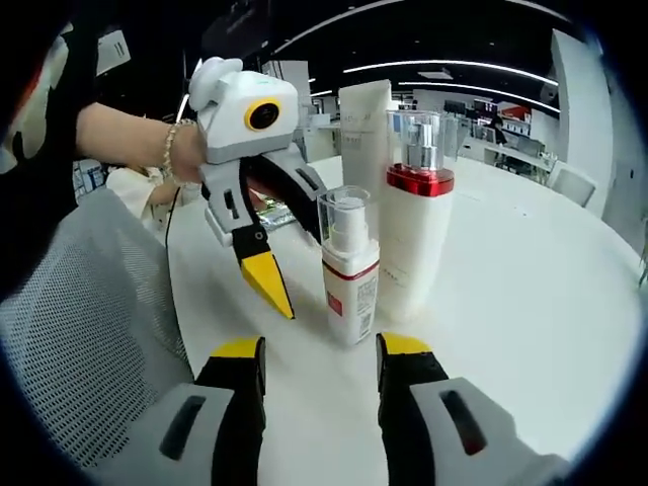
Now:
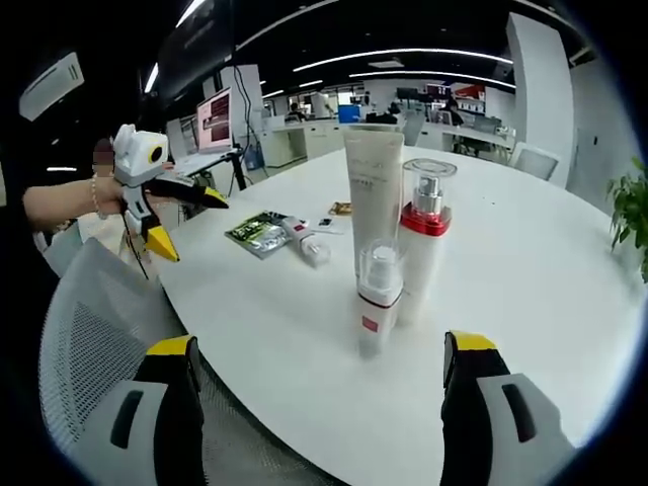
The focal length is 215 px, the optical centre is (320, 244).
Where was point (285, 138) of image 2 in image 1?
[329, 136]
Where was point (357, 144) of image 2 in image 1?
[349, 95]
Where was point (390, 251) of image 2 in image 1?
[357, 200]
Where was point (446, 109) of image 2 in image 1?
[490, 126]
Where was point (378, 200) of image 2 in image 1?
[365, 158]
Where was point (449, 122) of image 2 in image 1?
[492, 139]
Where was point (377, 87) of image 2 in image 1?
[425, 98]
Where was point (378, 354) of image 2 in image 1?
[349, 347]
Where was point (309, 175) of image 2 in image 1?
[337, 166]
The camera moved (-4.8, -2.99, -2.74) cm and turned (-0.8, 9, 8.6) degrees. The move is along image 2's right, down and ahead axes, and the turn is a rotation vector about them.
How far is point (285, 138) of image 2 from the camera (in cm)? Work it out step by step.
In image 1: (329, 136)
Lens distortion: too large to triangulate
Depth by eye ≈ 354.4 cm
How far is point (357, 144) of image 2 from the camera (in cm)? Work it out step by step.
In image 1: (349, 95)
Lens distortion: too large to triangulate
Depth by eye ≈ 16.6 cm
